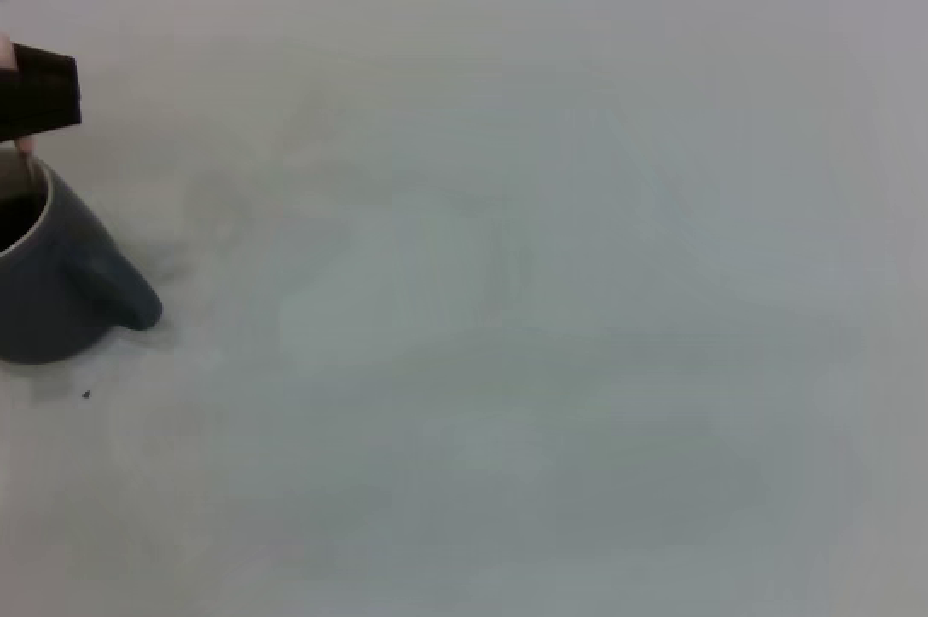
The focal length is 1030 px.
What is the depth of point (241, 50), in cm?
68.6
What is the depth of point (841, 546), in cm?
49.2
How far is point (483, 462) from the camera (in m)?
0.53
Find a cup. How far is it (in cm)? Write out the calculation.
Pixel: (45, 282)
Edges: (58, 178), (58, 358)
Size in pixels = 358 - 178 = 180 px
Physical size ≈ 10.0 cm
Depth = focal length · physical size / size in pixels = 1030 · 10.0 / 180 = 57.2 cm
